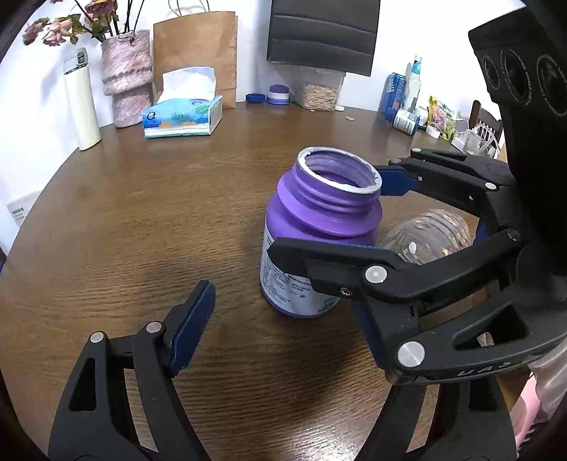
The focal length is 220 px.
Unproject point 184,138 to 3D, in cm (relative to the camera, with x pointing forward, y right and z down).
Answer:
(33.4, -17.1, -15.1)

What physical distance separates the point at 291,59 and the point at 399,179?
17.58 inches

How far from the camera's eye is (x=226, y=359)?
12.0cm

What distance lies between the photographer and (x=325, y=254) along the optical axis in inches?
3.10

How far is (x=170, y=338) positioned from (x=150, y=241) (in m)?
0.142

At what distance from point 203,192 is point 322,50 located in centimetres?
43.1

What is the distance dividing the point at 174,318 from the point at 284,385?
3.35 inches

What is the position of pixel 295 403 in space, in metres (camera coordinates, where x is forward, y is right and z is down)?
(0.103, 0.008, 0.111)

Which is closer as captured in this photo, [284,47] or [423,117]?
[284,47]

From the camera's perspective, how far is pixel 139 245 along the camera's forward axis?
0.567 ft

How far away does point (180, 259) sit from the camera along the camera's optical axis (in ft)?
0.557

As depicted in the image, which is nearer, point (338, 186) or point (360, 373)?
point (338, 186)

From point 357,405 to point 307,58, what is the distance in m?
0.577

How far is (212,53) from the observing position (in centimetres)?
37.5

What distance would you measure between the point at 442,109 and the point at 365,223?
35.97 inches

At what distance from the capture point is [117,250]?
16.4 centimetres

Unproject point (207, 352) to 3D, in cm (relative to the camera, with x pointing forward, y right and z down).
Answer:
(12.1, -4.9, 8.4)

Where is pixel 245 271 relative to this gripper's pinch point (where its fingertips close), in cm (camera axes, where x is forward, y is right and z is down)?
(4.0, -2.9, 0.2)

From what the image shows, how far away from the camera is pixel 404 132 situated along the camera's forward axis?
51.4 cm

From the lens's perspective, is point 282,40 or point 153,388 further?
point 282,40

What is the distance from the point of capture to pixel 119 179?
240 mm

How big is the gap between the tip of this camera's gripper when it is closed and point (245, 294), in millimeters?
40

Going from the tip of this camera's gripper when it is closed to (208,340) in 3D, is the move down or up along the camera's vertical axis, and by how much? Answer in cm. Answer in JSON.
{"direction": "down", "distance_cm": 4.3}

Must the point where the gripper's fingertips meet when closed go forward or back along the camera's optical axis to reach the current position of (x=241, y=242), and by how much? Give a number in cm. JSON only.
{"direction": "forward", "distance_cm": 6.0}

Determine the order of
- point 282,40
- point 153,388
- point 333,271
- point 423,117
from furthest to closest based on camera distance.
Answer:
point 423,117
point 282,40
point 333,271
point 153,388

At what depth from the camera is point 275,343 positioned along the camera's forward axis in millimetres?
132

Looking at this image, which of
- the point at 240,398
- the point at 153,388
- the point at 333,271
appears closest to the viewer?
the point at 153,388
